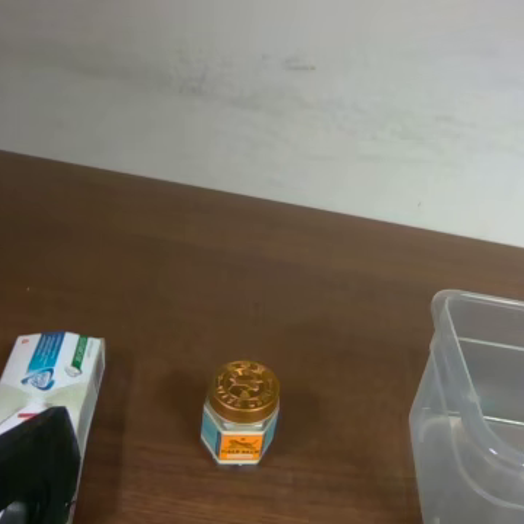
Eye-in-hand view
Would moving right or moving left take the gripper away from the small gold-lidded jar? right
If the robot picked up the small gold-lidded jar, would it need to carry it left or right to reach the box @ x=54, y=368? left
